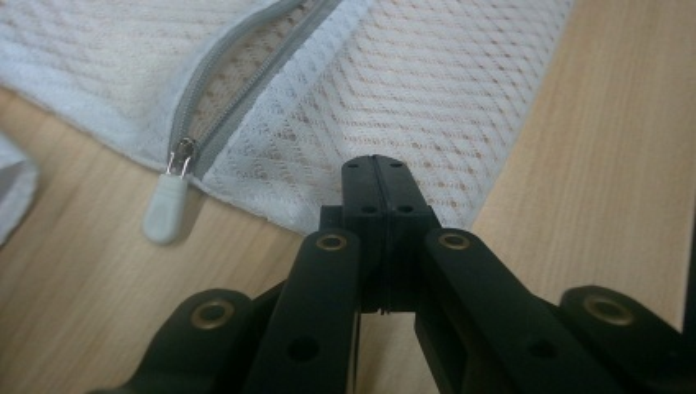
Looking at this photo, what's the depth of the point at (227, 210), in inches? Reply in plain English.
The z-distance from the camera to the point at (227, 210) is 4.2 inches.
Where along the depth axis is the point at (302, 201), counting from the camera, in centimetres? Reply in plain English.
The point at (302, 201) lies at roughly 10.4 centimetres from the camera.
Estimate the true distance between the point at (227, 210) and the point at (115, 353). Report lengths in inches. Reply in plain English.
The distance of the point at (227, 210) from the point at (115, 353) is about 1.8 inches.
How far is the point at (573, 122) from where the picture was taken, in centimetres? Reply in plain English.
Seen from the camera, the point at (573, 122) lies at a depth of 13.5 centimetres.
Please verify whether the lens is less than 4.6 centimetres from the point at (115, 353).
No.
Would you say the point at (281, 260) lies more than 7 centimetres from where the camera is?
Yes.
